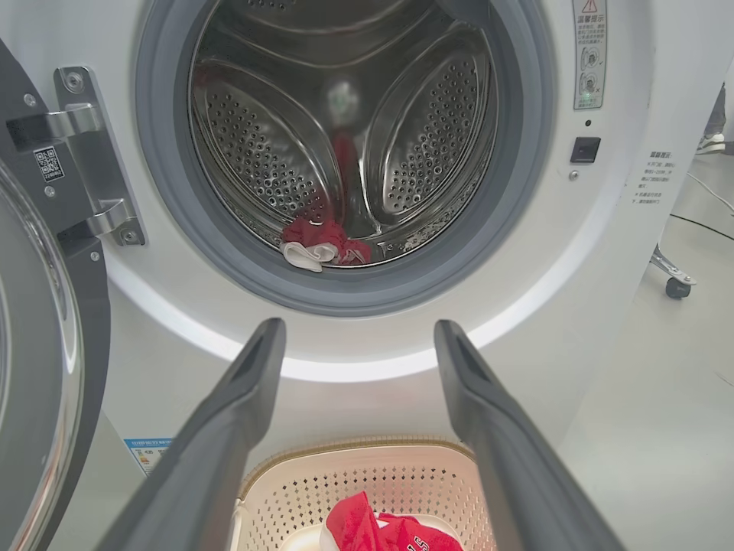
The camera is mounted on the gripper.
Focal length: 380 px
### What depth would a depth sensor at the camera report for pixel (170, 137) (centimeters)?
25.6 cm

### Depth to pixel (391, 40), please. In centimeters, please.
48.9 cm

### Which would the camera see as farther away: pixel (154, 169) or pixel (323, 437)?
Pixel (323, 437)

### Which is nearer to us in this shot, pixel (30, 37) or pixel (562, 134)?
Pixel (30, 37)

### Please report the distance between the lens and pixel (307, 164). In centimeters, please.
61.8 cm

